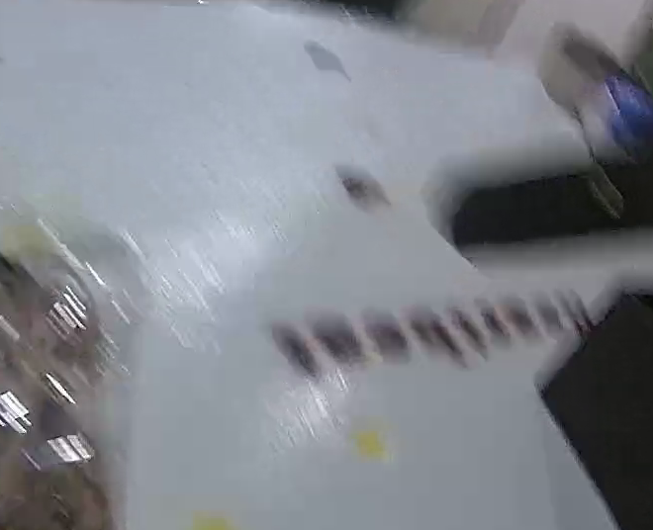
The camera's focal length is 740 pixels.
From where the camera sits, does the spot at x=280, y=413 lie nearer than the spot at x=289, y=61?
=> yep
Taking 1 meter as the threshold, is the spot at x=383, y=8 beyond it from the camera?
=> yep
How far does the spot at x=525, y=523 lie from the point of view of this shot?
=> about 0.270 meters
How far is the spot at x=311, y=397 located from the spot at x=525, y=523?
=> about 0.099 meters
Report the depth value at the spot at x=298, y=132.
=> about 0.433 meters
